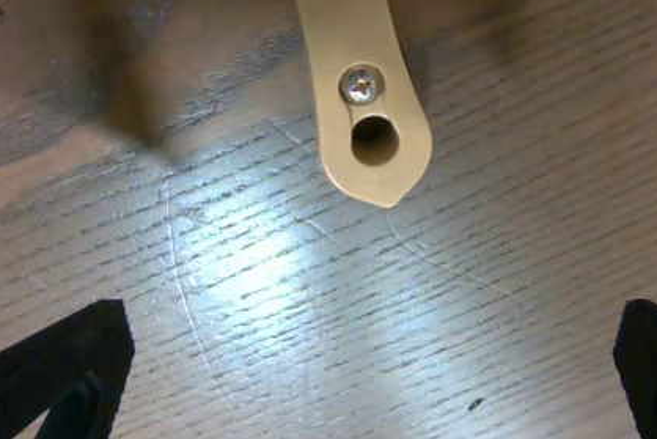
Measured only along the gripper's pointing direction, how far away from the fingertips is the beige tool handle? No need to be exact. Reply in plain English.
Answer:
3 cm or so.
